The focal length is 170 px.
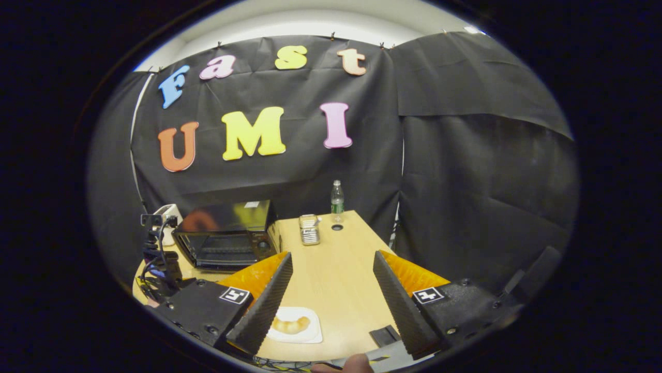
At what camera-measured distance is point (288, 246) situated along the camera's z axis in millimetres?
588

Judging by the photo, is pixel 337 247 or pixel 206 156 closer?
pixel 337 247

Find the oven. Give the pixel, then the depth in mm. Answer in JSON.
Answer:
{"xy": [223, 235], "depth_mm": 363}

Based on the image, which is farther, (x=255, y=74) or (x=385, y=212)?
(x=385, y=212)

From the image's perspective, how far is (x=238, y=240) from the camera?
53.7 cm

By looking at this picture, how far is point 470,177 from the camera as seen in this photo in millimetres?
598

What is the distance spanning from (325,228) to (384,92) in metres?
1.048

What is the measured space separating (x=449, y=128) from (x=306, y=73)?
913mm

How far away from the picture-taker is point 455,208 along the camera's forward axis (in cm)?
69.6

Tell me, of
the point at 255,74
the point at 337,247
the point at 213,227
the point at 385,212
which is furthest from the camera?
the point at 385,212

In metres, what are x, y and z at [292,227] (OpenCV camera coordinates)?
(-0.180, 0.193, 0.731)

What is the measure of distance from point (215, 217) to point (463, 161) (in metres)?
1.086

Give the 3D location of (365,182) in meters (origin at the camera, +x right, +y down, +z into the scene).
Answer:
(0.214, -0.057, 1.042)

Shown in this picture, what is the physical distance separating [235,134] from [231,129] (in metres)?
0.046

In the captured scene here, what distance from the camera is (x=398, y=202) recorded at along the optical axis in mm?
1150

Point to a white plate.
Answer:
(313,336)

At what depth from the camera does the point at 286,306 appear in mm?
314

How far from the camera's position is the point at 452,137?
65.4 centimetres

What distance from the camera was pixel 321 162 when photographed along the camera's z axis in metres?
0.933

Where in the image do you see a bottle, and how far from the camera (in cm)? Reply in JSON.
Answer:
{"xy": [337, 196], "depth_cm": 76.6}

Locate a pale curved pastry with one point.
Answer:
[290,325]
